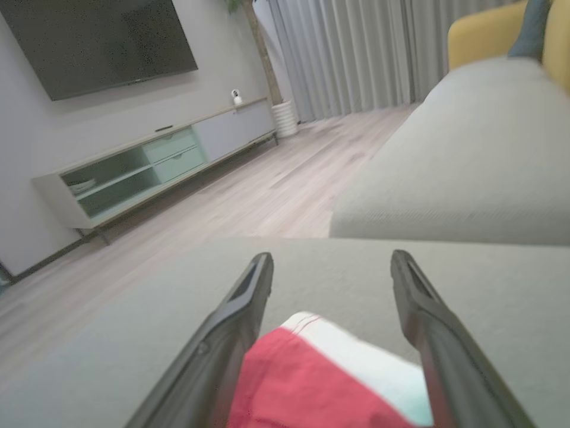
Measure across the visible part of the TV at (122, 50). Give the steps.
True size ≈ 120.1 cm
Edges: (22, 50), (190, 50)
Apparent size = 190 - 22 = 168 px
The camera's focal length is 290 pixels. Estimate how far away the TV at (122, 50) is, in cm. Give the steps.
Distance from the camera = focal length × true size / apparent size = 290 × 120.1 / 168 = 207.3 cm
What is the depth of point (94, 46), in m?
1.90
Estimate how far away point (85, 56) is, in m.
1.86
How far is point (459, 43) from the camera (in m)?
2.25
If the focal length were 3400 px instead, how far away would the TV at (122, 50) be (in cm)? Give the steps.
Distance from the camera = focal length × true size / apparent size = 3400 × 120.1 / 168 = 2430.6 cm
